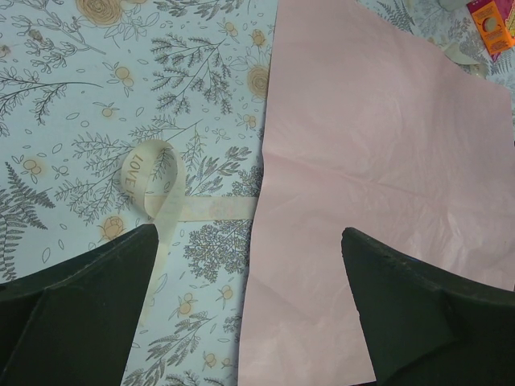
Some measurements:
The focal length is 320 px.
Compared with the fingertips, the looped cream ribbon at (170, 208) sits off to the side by 7.5 cm to the left.
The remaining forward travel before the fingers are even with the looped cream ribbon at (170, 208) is 9.9 cm.
